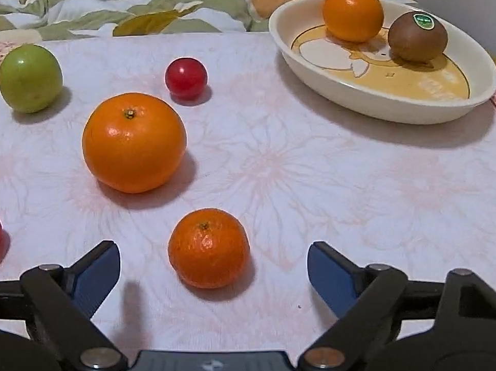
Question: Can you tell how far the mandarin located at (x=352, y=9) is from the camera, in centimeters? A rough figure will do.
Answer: About 31 cm

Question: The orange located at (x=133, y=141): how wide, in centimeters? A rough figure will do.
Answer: About 6 cm

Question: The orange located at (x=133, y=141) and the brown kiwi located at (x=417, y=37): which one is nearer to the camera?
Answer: The orange

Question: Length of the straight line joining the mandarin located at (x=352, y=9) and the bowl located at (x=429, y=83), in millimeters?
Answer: About 94 mm

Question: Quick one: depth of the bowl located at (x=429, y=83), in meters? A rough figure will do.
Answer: About 0.28 m

